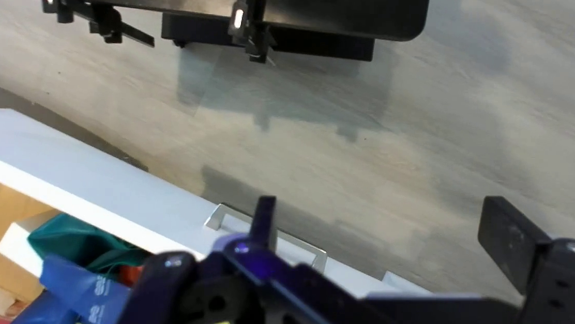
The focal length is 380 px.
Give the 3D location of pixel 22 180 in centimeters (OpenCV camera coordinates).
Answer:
(-25.2, 1.8, 37.5)

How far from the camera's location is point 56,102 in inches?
49.25

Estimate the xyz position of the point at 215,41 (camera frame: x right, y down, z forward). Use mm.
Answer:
(-203, -344, 1102)

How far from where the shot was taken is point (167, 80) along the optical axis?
1214 mm

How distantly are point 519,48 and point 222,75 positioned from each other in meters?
0.906

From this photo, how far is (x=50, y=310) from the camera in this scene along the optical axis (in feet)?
1.416

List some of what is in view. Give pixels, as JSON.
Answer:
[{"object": "handle", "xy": [296, 239]}]

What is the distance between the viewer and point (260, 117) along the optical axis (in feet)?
3.948

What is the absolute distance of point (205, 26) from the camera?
1.100 meters

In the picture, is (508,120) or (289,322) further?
(508,120)

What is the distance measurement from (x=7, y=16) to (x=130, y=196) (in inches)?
46.14

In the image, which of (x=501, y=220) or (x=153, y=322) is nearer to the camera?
(x=153, y=322)

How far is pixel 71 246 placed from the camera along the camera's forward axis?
422 millimetres

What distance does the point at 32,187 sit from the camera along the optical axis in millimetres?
375

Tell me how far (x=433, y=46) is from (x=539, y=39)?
1.028ft

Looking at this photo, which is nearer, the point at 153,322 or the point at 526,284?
the point at 153,322

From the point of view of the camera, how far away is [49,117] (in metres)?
1.190

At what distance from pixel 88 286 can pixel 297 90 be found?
882 millimetres
